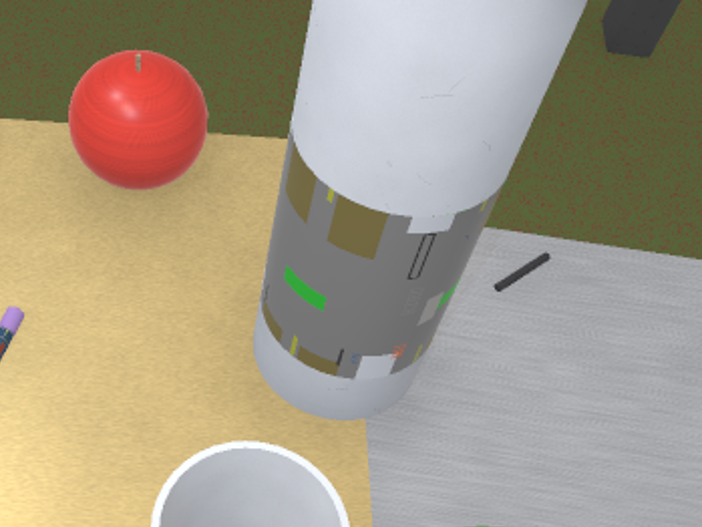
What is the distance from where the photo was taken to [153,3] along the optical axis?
1713 millimetres

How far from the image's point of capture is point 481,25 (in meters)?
0.29

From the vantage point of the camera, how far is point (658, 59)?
184.3cm

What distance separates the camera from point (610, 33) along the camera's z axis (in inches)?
71.78

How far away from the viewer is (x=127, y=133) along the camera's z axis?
0.49 m

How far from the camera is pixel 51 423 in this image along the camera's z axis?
1.444ft
